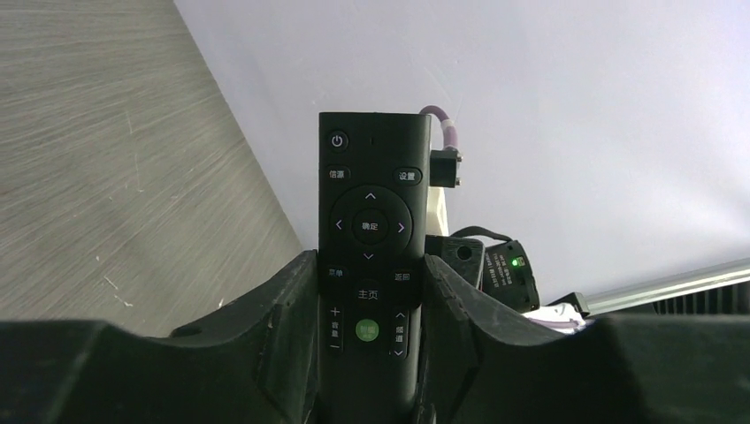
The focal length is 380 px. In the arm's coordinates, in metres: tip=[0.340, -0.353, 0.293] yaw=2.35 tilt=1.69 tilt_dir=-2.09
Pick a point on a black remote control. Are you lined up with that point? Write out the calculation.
Black remote control: pixel (370, 194)
Spot straight below the gripper: left of the image
Error right in the image ≈ -0.027 m, ignoring height (the point only appears right of the landing spot because of the viewpoint)
Error up in the image ≈ 0.000 m
Image right, in the arm's axes = (cos(yaw), sin(yaw)) = (cos(2.35), sin(2.35)) = (-0.703, 0.711)
Image up, in the arm's axes = (-sin(yaw), cos(yaw)) = (-0.711, -0.703)
Move = error right × image right + error up × image up = -0.027 × (-0.703, 0.711) + 0.000 × (-0.711, -0.703) = (0.019, -0.019) m
New position = tip + move = (0.340, -0.353) + (0.019, -0.019) = (0.359, -0.372) m
Length of the move = √(0.019² + (-0.019)²) = 0.027 m
Lined up (within 0.02 m)? 0.027 ≥ 0.02, so no
